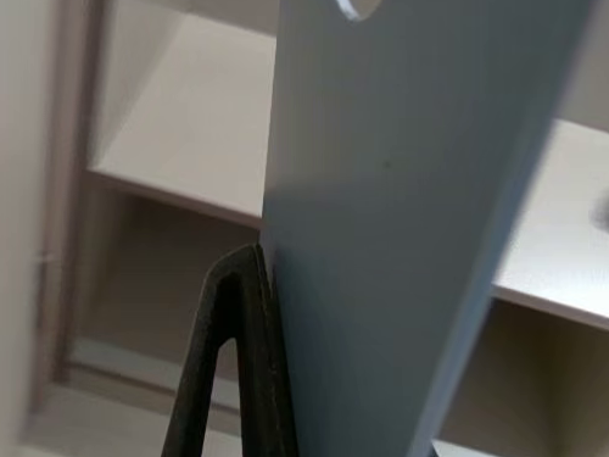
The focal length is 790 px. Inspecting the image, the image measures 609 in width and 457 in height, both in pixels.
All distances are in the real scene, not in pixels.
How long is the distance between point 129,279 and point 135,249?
69 millimetres

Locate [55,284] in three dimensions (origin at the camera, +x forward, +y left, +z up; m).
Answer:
(0.941, 0.304, -0.067)

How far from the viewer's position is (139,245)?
1308mm

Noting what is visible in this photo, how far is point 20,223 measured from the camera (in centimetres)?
78.2

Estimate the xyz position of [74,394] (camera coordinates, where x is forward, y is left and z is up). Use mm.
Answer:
(1115, 334, -241)

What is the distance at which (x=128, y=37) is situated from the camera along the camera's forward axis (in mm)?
907

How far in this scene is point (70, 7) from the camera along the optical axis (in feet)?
2.452

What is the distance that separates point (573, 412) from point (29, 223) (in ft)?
2.870

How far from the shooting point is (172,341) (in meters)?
1.165

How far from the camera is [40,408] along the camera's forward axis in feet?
3.535

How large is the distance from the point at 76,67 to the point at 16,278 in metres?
0.229

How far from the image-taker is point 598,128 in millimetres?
1309

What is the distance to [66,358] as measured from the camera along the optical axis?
1.098 metres

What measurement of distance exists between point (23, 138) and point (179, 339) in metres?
0.517

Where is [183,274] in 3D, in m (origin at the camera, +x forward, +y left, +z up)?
(1.281, 0.198, -0.075)

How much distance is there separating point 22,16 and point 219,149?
0.403 meters

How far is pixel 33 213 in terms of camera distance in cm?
83.1
